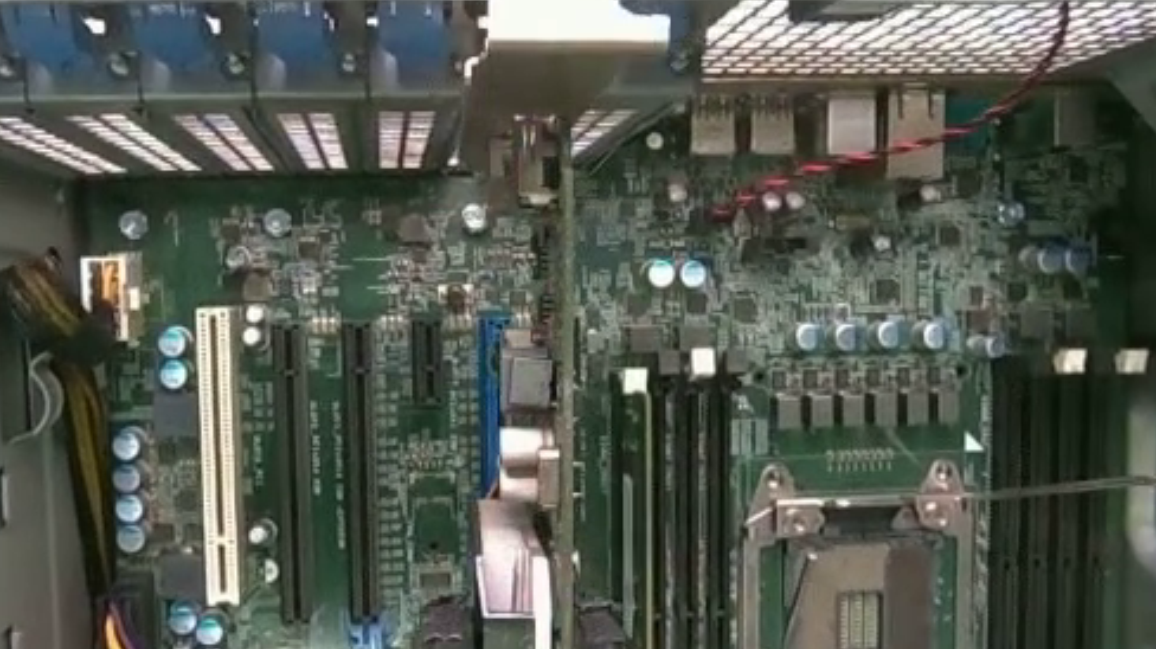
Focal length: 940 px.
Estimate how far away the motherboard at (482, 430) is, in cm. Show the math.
Physical size ~ 31.4 cm
Endpoints: (113, 428), (1115, 436)
Size in pixels = sqrt((1115 - 113)**2 + (436 - 428)**2) = 1002 px
Depth = focal length * physical size / size in pixels = 940 * 31.4 / 1002 = 29.5 cm
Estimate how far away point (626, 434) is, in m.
0.274
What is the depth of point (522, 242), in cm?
28.2
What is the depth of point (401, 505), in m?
0.282
